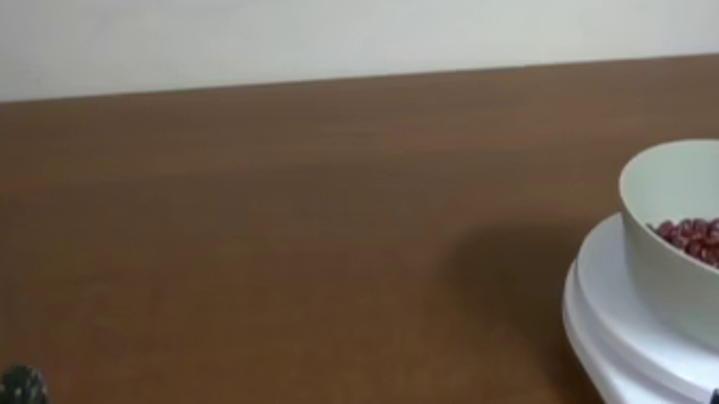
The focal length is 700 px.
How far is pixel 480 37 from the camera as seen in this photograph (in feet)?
2.02

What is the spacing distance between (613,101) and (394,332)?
331 mm

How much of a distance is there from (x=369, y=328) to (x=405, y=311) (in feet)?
0.07

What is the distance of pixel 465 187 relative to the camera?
0.46 meters

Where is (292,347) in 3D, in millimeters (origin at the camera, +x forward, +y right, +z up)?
(341, -32, -70)

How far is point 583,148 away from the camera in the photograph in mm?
502

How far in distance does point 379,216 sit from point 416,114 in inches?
5.79

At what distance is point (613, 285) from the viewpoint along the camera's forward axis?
1.041 feet

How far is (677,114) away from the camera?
550 mm

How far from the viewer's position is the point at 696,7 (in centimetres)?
63.8

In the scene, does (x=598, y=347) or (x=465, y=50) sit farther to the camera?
(x=465, y=50)

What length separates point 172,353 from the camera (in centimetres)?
33.8

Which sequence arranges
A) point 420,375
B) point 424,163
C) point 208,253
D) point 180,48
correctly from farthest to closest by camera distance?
point 180,48, point 424,163, point 208,253, point 420,375

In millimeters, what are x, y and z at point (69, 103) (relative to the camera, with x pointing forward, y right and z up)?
(572, -235, 80)

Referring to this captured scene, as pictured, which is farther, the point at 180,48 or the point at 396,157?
the point at 180,48

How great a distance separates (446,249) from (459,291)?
0.128 feet

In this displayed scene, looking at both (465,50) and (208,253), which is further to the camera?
(465,50)

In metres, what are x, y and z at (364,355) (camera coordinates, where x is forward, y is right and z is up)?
(0.334, 0.003, -0.073)

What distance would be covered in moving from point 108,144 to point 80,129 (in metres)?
0.04

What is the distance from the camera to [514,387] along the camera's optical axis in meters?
0.32

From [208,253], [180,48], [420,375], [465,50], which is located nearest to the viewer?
[420,375]

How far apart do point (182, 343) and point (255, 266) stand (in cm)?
6.6

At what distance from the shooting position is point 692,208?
0.34 meters
